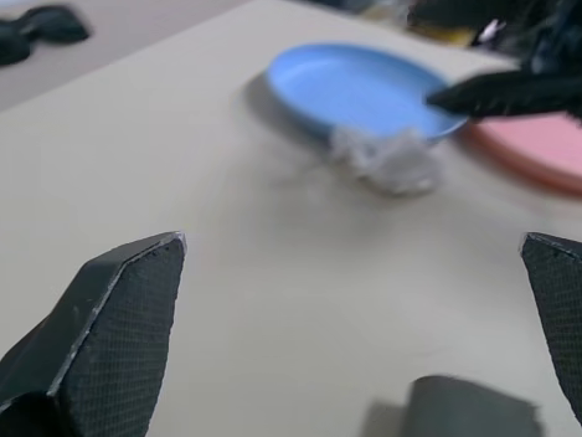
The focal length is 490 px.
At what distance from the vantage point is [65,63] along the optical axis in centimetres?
48.6

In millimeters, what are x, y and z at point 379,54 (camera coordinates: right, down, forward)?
(97, -182, 533)

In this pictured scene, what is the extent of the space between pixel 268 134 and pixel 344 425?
0.258 meters

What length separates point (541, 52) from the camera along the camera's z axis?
0.259 metres

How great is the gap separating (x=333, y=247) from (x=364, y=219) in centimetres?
4.1

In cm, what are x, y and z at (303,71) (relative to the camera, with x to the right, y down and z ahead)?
(1.3, -15.3, 50.6)

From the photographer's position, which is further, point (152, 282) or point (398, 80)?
point (398, 80)

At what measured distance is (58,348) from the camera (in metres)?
0.062

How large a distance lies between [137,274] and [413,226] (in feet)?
0.947

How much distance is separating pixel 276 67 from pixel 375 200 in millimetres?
187

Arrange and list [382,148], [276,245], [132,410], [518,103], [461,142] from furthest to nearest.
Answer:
1. [461,142]
2. [382,148]
3. [276,245]
4. [518,103]
5. [132,410]

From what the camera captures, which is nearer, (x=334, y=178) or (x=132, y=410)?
(x=132, y=410)

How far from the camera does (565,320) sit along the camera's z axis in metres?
0.084

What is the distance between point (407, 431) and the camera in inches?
7.89

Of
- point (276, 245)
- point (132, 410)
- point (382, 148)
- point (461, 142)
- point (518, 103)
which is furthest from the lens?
point (461, 142)

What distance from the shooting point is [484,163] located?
42.3 centimetres

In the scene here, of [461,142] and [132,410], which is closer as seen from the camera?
[132,410]

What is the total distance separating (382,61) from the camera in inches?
20.90

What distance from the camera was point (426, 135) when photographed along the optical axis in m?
0.437

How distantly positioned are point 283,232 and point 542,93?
0.570 feet

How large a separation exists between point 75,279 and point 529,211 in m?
0.372

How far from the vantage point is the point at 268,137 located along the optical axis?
0.415m

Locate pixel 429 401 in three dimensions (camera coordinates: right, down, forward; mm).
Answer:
(59, 77, 206)
